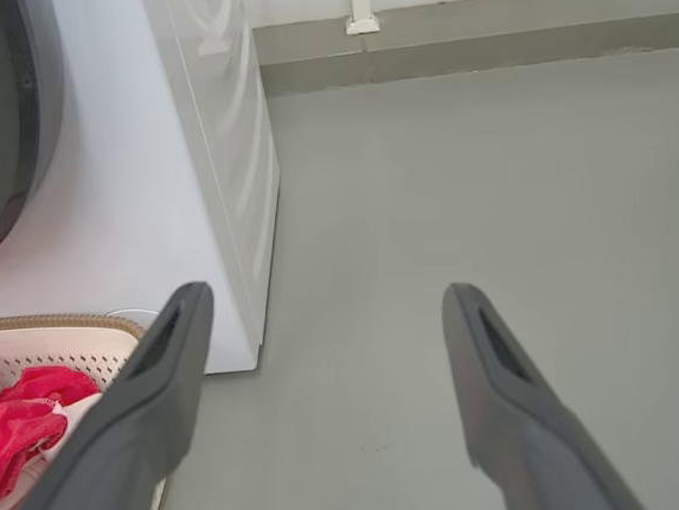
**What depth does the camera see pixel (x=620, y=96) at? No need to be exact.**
97 cm, roughly.

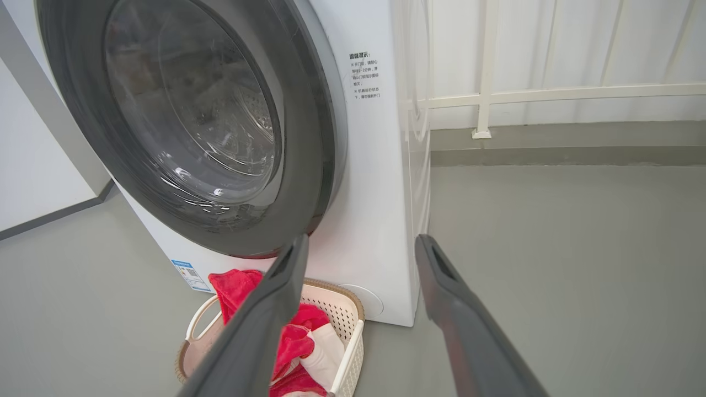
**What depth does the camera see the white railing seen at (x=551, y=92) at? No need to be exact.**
90 cm, roughly.

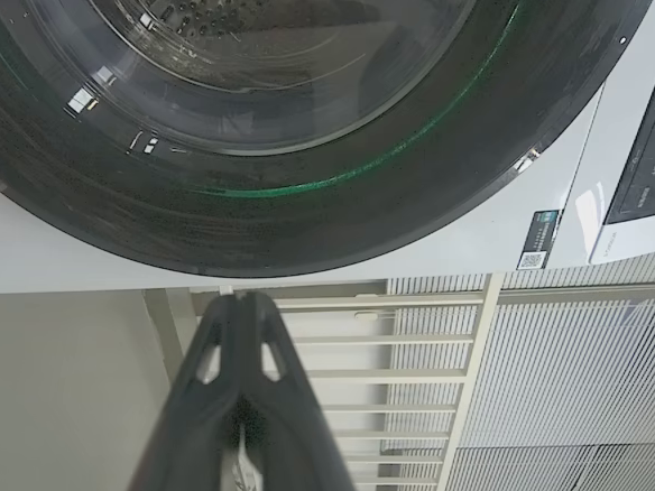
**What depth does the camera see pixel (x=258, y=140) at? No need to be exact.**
40 cm, roughly.

